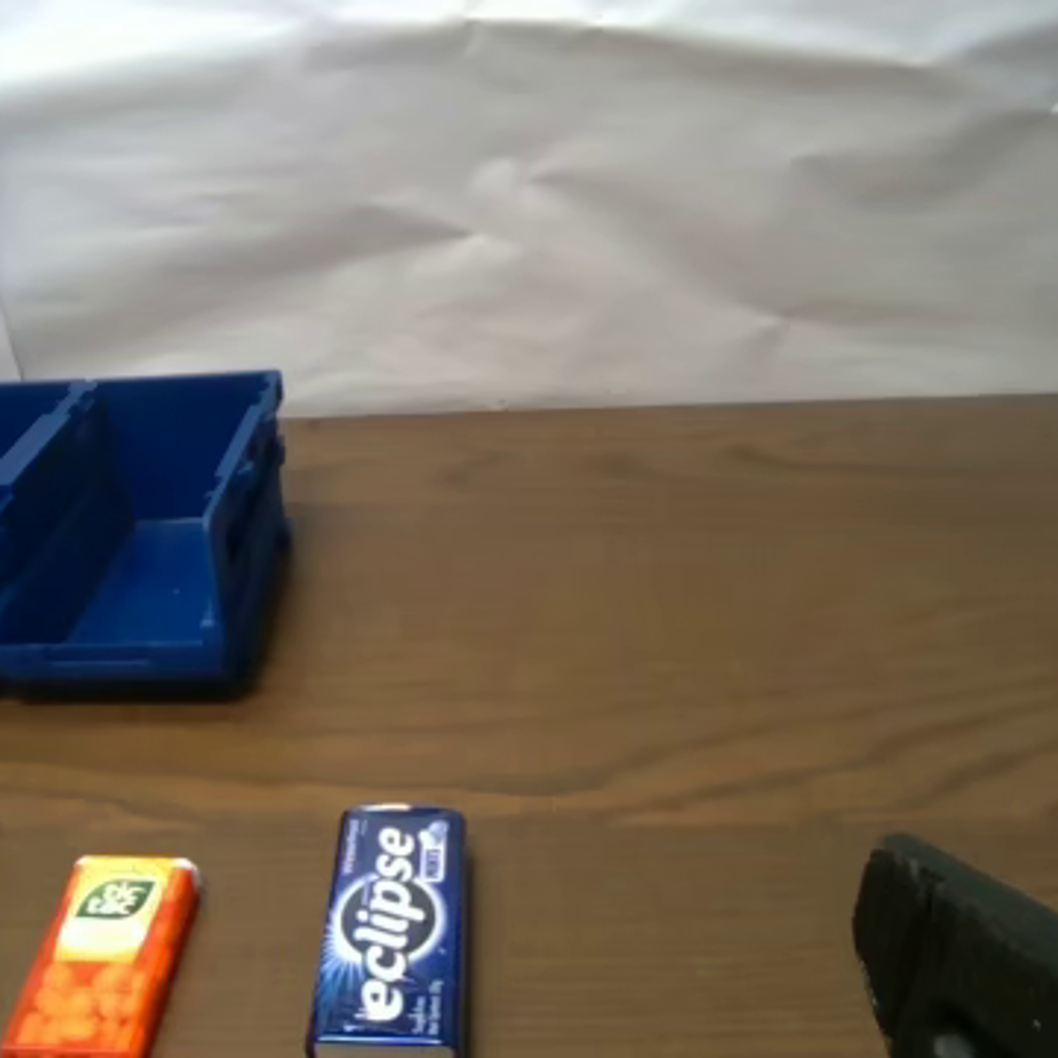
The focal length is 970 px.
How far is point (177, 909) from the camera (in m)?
0.283
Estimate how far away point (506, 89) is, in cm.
50.8
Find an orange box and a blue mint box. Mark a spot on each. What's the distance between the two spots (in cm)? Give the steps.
Orange box: at (98, 983), depth ≈ 26.0 cm
Blue mint box: at (392, 974), depth ≈ 24.8 cm
Offset in the image plane ≈ 8.0 cm
Depth offset = 26.0 − 24.8 = 1.2 cm
Straight-line distance = √(offset in the image plane² + depth offset²) = √(8.0² + 1.2²) = 8.1 cm
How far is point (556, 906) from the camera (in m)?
0.293
